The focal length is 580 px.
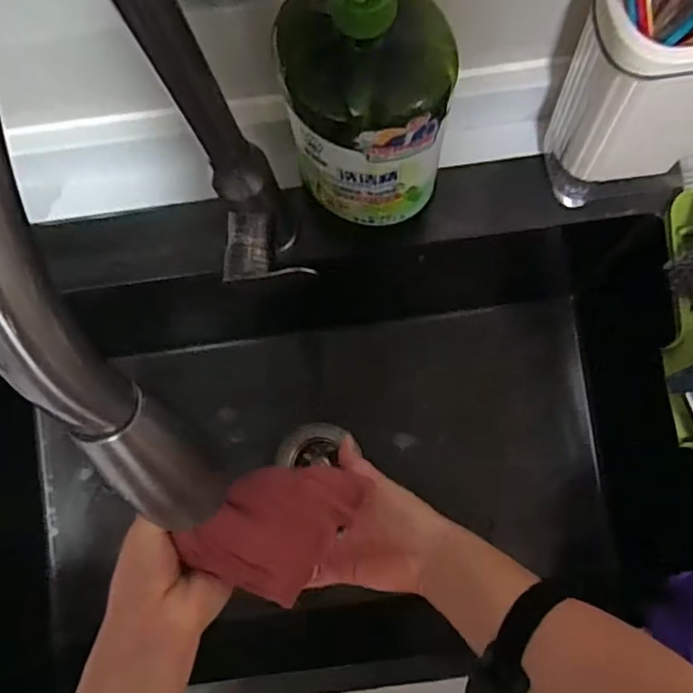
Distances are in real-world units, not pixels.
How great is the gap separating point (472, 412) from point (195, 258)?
373mm

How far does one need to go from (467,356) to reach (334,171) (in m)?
0.367

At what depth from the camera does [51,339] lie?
0.190 metres

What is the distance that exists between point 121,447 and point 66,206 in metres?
0.418

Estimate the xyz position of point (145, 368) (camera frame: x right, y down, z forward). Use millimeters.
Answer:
(-253, 34, 749)

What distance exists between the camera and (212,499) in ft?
0.957

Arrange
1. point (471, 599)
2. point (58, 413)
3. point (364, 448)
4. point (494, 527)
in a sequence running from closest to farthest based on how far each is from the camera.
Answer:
point (58, 413) → point (471, 599) → point (494, 527) → point (364, 448)

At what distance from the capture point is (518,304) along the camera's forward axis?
0.725 m

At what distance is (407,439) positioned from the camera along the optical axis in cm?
74.3

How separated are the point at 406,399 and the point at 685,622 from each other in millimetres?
406

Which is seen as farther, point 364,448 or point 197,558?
point 364,448

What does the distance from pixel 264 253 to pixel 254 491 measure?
20.2cm

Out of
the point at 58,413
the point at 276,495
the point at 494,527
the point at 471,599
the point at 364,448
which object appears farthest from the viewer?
the point at 364,448

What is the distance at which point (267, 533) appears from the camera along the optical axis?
0.349 m

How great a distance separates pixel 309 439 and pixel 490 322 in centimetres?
26.8

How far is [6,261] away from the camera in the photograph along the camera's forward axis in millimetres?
170

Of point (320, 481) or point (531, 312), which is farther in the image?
point (531, 312)

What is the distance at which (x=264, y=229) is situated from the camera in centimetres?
48.1

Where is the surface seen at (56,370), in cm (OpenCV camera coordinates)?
(-9.5, 0.9, 19.5)

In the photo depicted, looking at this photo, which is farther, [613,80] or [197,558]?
[613,80]

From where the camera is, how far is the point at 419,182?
453 mm

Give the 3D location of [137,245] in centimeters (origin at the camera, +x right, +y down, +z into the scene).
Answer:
(-22.0, -9.9, 65.2)

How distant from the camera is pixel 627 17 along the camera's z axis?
0.394 metres
